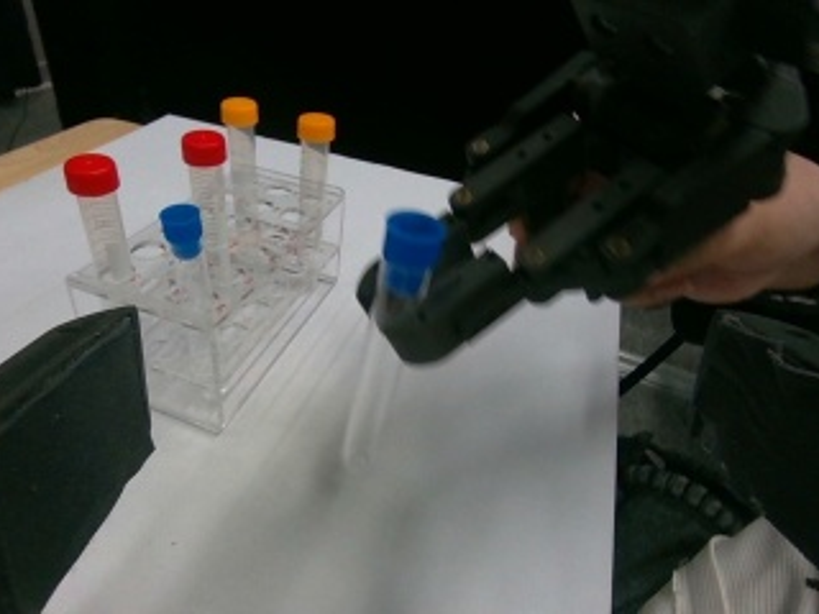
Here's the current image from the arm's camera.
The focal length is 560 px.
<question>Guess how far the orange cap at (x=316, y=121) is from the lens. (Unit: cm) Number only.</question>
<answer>32.1</answer>
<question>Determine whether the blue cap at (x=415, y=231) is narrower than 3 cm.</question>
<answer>Yes</answer>
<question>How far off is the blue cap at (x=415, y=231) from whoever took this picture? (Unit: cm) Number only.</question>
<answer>15.2</answer>
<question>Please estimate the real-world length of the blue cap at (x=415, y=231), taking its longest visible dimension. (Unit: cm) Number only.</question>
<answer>2.3</answer>
